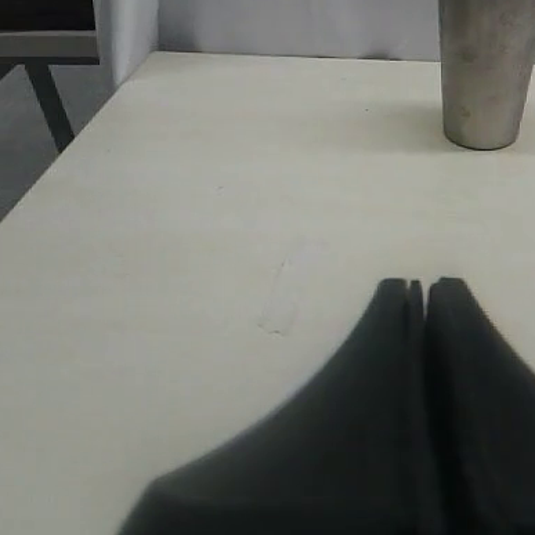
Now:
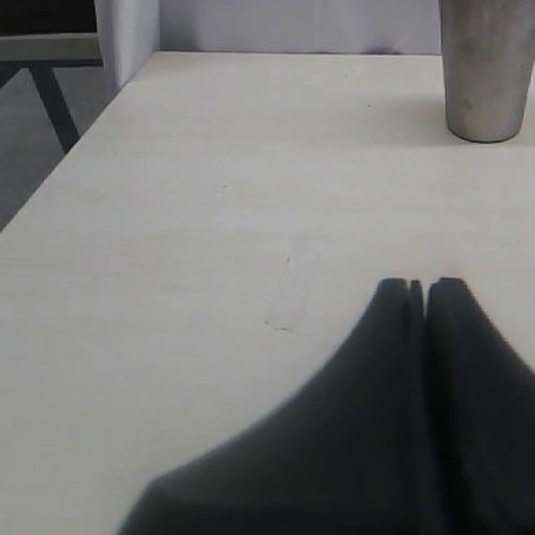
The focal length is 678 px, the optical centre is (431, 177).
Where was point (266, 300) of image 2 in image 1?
[259, 304]
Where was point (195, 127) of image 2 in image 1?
[192, 128]
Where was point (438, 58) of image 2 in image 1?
[437, 65]
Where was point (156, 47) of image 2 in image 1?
[154, 47]
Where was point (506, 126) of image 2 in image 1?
[503, 134]
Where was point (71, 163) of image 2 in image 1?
[65, 162]
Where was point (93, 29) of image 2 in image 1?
[91, 27]
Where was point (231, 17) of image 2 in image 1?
[230, 18]
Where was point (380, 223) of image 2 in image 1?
[376, 228]
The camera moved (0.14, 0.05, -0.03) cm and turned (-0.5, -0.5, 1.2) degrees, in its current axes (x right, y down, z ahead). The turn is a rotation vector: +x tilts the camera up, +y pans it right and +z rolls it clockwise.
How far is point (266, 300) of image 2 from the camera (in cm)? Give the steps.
Same point in image 1: (259, 304)
Lens distortion: small
Corrected for the turn = (259, 304) rotated by (0.5, 0.5, -1.2) degrees = (268, 301)
Parallax in x = 268 - 266 = 2 px, too small to triangulate
Depth by eye ~ 38.0 cm
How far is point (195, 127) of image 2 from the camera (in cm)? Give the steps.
Same point in image 1: (192, 128)
Lens distortion: small
Corrected for the turn = (192, 128) rotated by (0.5, 0.5, -1.2) degrees = (197, 127)
Parallax in x = 197 - 195 = 2 px, too small to triangulate
Depth by eye ~ 54.9 cm
